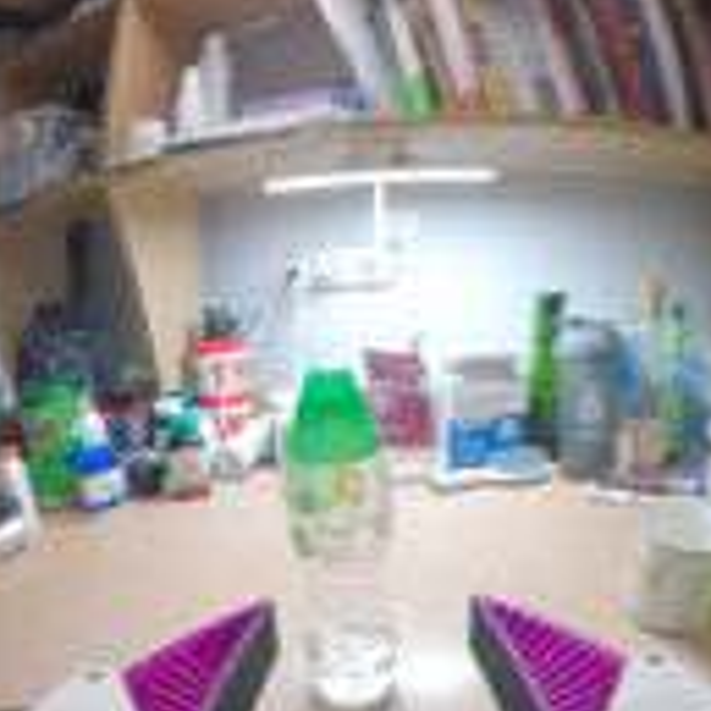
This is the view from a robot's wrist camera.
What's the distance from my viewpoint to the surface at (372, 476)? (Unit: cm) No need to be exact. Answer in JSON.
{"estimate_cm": 25}
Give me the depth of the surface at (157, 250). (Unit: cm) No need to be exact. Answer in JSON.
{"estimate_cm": 72}
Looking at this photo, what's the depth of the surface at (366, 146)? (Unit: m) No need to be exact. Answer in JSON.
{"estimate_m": 0.56}
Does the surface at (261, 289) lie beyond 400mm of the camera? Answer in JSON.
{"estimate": true}
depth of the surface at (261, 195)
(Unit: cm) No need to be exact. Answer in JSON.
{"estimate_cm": 92}
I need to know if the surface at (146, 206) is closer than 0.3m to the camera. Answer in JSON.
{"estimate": false}
